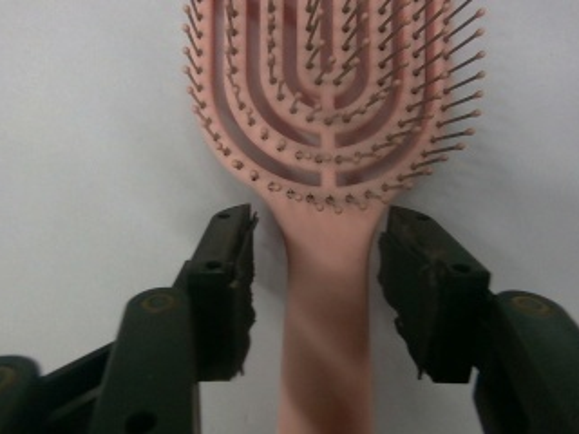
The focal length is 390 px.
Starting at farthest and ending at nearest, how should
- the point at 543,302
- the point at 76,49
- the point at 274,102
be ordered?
the point at 76,49, the point at 274,102, the point at 543,302

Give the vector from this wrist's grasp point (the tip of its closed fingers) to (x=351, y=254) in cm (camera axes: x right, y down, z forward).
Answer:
(0.8, 0.2, -2.2)

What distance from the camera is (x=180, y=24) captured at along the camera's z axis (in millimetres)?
110

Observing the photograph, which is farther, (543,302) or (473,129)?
(473,129)

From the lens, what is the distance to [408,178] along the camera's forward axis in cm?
9.1

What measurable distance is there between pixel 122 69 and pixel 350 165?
0.072 m

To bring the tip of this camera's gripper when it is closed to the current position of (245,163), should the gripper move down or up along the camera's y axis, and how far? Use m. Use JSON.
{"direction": "up", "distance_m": 0.019}

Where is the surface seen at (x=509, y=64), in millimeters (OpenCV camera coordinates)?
(64, -45, 116)

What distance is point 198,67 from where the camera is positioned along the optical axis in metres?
0.088

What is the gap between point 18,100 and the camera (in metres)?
0.110

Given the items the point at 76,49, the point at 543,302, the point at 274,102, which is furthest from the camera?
the point at 76,49

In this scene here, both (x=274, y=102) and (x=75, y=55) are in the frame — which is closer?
(x=274, y=102)

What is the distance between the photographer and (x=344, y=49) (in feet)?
0.285

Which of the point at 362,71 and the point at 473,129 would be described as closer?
the point at 362,71

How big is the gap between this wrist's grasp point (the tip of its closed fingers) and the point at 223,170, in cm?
3.2

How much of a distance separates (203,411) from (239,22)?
0.111 metres

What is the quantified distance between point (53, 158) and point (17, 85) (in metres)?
0.023

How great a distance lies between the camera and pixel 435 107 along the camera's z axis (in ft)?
0.294

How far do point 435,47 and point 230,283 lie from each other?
0.068 meters

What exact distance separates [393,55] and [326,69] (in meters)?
0.015

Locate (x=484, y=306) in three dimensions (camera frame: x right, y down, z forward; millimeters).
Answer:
(34, 16, 70)

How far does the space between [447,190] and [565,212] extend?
1.48 inches

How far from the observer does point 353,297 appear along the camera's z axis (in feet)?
0.295

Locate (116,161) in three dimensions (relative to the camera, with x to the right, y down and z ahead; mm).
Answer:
(-51, -16, 113)

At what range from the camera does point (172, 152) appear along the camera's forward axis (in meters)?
0.114

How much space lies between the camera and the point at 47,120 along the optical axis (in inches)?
4.38

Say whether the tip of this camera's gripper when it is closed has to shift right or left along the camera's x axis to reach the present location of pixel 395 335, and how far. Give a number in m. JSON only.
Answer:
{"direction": "right", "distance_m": 0.026}
